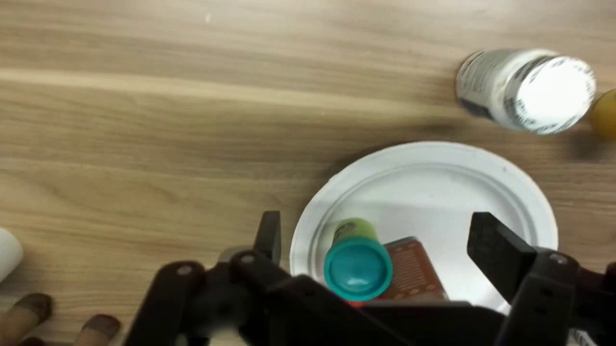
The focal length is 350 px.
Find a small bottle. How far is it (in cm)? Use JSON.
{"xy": [525, 88], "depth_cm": 18.5}
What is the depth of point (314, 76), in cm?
26.7
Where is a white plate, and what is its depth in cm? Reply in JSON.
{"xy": [416, 188], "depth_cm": 29.2}
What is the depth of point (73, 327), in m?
0.360
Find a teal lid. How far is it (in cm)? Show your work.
Pixel: (358, 269)
Edge pixels: (324, 269), (392, 269)
Size in pixels = 392 − 324 = 68 px
Real size ≈ 4.9 cm
Distance from the camera = focal length × real size ÷ size in pixels = 350 × 4.9 ÷ 68 = 25.2 cm
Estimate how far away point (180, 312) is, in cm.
9.0
